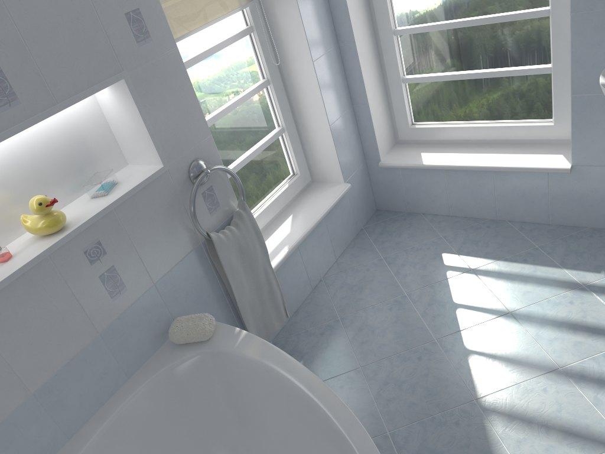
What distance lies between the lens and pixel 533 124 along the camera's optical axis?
2564mm

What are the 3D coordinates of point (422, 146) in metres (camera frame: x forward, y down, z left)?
(2.94, -0.45, -0.67)

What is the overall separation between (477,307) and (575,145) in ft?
2.75

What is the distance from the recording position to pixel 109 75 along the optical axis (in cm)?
163

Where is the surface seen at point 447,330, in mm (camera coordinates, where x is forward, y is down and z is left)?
(2196, 435, -608)

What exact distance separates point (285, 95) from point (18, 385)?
1.76 m

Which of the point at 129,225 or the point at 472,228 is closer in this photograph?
the point at 129,225

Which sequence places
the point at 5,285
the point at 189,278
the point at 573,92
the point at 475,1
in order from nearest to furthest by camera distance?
the point at 5,285
the point at 189,278
the point at 573,92
the point at 475,1

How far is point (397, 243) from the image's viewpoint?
2.81 metres

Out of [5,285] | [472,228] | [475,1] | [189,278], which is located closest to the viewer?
[5,285]

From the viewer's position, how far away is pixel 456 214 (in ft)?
9.40

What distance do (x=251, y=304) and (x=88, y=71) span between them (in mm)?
1092

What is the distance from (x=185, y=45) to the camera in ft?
6.95

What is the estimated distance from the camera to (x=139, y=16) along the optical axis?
5.58 feet

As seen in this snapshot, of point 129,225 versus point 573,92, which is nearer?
point 129,225

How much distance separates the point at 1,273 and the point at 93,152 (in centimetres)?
54

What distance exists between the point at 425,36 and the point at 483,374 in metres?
1.63

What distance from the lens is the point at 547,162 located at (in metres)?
2.44

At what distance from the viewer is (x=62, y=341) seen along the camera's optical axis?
1.59 m

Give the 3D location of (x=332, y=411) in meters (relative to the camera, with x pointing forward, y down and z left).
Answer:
(1.46, 0.51, -0.08)

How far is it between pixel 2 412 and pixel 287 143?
5.74 ft

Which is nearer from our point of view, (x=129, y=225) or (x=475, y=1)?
(x=129, y=225)

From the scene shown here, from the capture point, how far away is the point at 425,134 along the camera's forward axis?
9.54 feet
